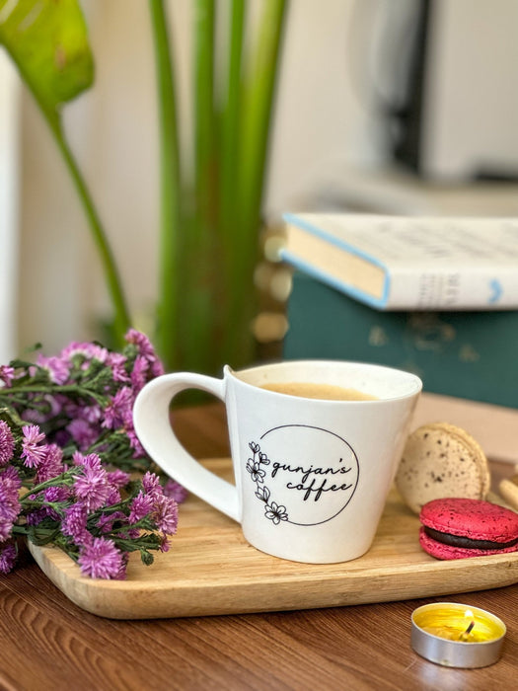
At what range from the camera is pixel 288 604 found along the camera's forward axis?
458 mm

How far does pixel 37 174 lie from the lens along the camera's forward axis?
167 cm

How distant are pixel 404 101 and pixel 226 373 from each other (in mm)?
1748

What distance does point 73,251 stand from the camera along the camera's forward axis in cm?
178

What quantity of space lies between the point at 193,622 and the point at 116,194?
151cm

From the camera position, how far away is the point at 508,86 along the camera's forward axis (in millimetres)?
2273

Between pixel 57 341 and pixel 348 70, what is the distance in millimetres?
1006

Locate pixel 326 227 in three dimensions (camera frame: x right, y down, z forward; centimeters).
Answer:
(6, -11, 76)

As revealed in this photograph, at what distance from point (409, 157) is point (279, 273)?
890 mm

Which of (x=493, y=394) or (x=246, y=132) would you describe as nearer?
(x=493, y=394)

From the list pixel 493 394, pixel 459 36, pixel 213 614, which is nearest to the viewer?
pixel 213 614

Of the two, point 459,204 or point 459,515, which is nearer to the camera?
point 459,515

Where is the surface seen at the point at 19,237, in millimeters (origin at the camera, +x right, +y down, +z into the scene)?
(-471, -212, 1646)

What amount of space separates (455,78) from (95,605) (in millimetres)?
2024

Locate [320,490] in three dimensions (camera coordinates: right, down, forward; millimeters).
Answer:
(35, 83, 479)

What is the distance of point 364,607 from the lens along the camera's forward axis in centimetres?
47

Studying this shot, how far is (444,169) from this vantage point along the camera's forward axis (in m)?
2.20

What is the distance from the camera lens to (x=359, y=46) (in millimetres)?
2115

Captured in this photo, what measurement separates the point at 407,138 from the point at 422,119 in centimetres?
6

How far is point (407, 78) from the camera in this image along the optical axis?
2068 mm

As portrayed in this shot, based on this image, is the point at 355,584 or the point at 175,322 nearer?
the point at 355,584

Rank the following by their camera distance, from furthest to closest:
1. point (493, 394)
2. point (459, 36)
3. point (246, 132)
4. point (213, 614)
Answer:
point (459, 36), point (246, 132), point (493, 394), point (213, 614)

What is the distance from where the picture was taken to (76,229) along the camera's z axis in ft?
5.79
